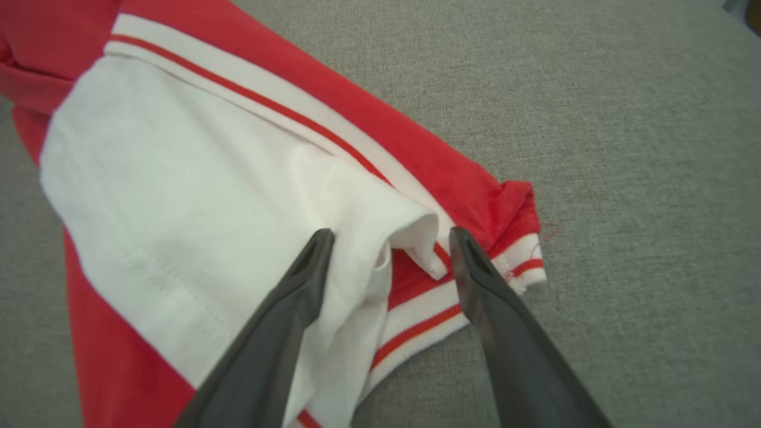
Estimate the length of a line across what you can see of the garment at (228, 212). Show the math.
Physical size ≈ 18.9 cm
Edges: (67, 254), (459, 154)
Size in the image = √((459 - 67)² + (254 - 154)²) = 405 px
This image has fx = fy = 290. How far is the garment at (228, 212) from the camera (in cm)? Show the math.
Distance = focal length × physical size / size in the image = 290 × 18.9 / 405 = 13.5 cm
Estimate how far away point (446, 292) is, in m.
0.110
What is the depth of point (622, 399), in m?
0.092
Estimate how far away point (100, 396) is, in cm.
11.0
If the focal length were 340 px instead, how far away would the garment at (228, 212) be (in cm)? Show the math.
Distance = focal length × physical size / size in the image = 340 × 18.9 / 405 = 15.9 cm
